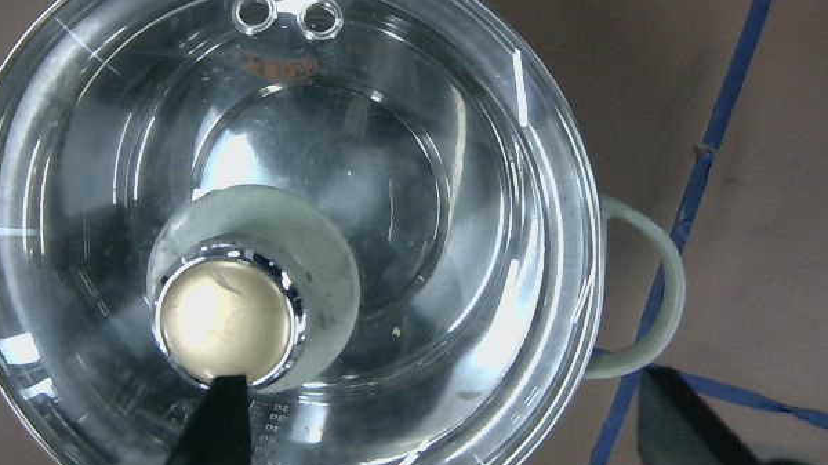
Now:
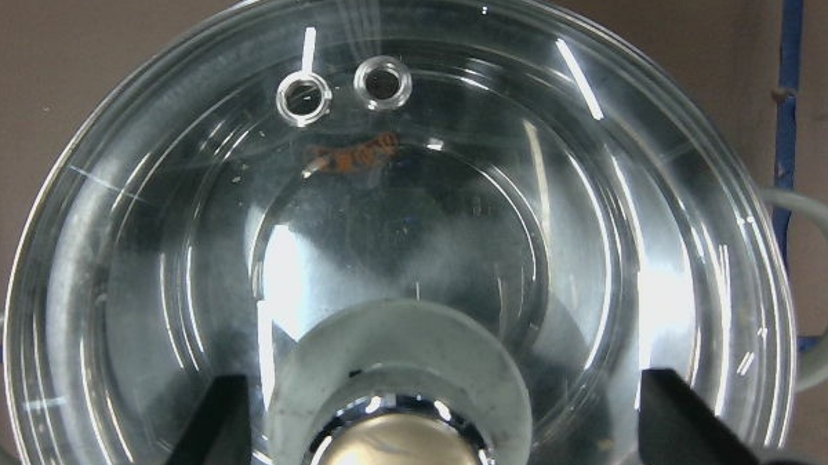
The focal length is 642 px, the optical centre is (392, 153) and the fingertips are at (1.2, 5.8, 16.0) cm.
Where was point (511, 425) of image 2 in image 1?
[339, 313]
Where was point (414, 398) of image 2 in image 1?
[268, 262]
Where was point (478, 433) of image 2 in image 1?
[300, 305]
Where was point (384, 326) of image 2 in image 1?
[262, 206]
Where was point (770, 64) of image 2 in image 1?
[701, 120]
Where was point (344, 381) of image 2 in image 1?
[217, 235]
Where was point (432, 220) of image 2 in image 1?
[359, 161]
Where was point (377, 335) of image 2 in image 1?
[255, 212]
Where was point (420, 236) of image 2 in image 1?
[345, 171]
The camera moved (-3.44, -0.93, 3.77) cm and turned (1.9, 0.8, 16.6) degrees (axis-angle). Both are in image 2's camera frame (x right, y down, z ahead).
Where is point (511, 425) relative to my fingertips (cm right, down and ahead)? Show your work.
In image 1: (339, 313)
Lens distortion: small
With the camera's turn undone = (339, 313) rotated by (-1.9, -0.8, -16.6) degrees = (381, 346)
Parallax in x = 381 - 511 = -130 px
Pixels from centre = 381 - 392 = -11 px
Depth = (focal length × move right - pixels from centre × move ahead) / parallax = (642 × (-3.44) - (-11) × 3.77) / (-130) = (-2208.48 - (-41.47)) / (-130) = -2167.01 / (-130) = 16.7 cm
Right of the camera = (x - centre x) × depth / focal length = (511 - 392) × 16.7 / 642 = 3.1 cm
Down from the camera = (y - centre y) × depth / focal length = (425 - 153) × 16.7 / 642 = 7.1 cm
From the fingertips = (right, down, depth) - fingertips = (3.1, 7.1, 16.7) - (1.2, 5.8, 16.0) = (1.9, 1.3, 0.7) cm
If I closed now, would that point be between the fingertips? maybe
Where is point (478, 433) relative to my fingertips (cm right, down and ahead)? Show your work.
In image 1: (300, 305)
Lens distortion: small
With the camera's turn undone = (300, 305) rotated by (-1.9, -0.8, -16.6) degrees = (341, 349)
Parallax in x = 341 - 478 = -137 px
Pixels from centre = 341 - 392 = -51 px
Depth = (focal length × move right - pixels from centre × move ahead) / parallax = (642 × (-3.44) - (-51) × 3.77) / (-137) = (-2208.48 - (-192.27)) / (-137) = -2016.21 / (-137) = 14.7 cm
Right of the camera = (x - centre x) × depth / focal length = (478 - 392) × 14.7 / 642 = 2.0 cm
Down from the camera = (y - centre y) × depth / focal length = (433 - 153) × 14.7 / 642 = 6.4 cm
From the fingertips = (right, down, depth) - fingertips = (2.0, 6.4, 14.7) - (1.2, 5.8, 16.0) = (0.8, 0.6, -1.3) cm
If I closed now, would that point be between the fingertips? yes
